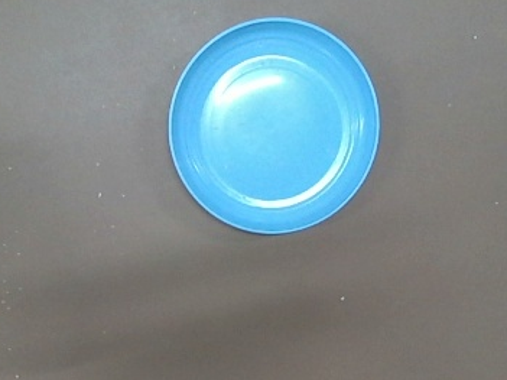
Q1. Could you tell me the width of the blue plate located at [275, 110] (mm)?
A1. From the image, the width of the blue plate located at [275, 110] is estimated at 198 millimetres.

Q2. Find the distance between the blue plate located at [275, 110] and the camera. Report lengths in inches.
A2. The distance between the lens and the blue plate located at [275, 110] is 21.0 inches.

